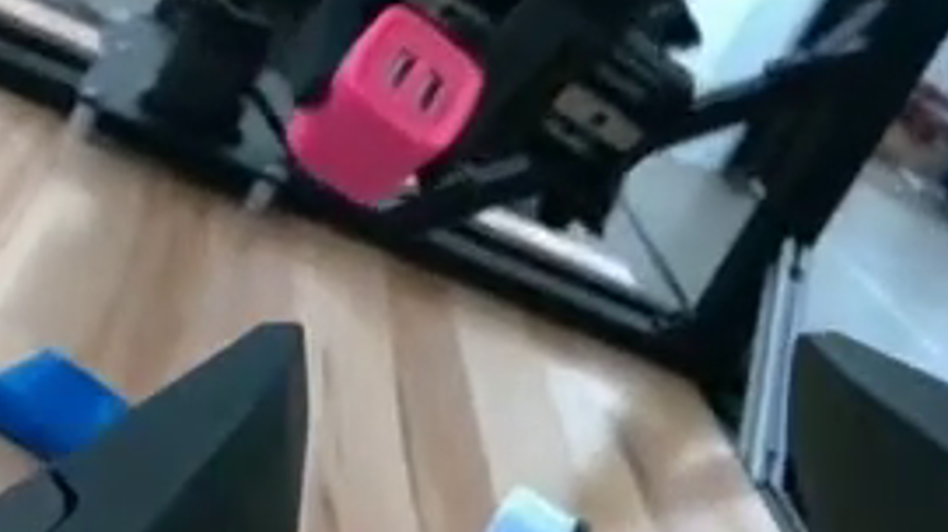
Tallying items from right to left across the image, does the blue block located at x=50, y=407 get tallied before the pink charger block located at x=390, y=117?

No.

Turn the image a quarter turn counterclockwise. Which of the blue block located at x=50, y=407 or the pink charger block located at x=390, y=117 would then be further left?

The pink charger block.

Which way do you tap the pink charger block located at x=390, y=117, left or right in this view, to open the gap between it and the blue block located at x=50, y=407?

Right.

